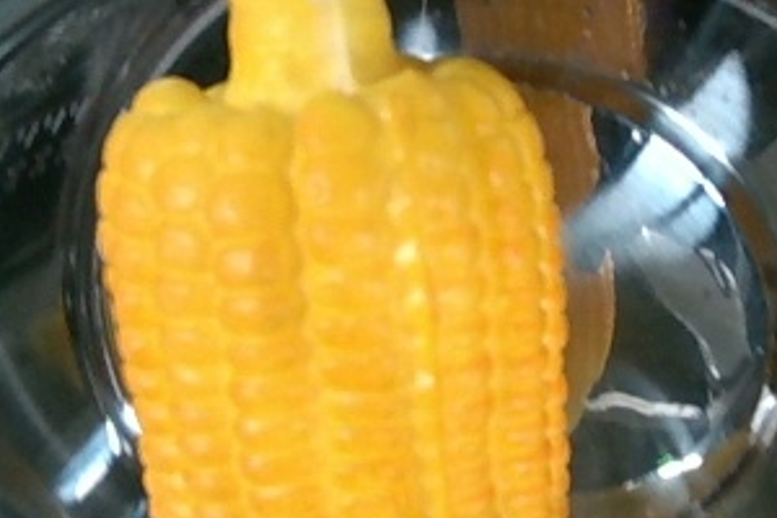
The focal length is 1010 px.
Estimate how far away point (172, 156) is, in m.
0.100
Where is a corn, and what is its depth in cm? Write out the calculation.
Position in the image: (332, 221)
Edge pixels: (120, 355), (564, 291)
Size in the image = √((564 − 120)² + (355 − 291)²) = 449 px
Real size ≈ 4.9 cm
Depth = focal length × real size / size in the image = 1010 × 4.9 / 449 = 11.0 cm
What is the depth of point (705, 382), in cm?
23.8
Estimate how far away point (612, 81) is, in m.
0.200
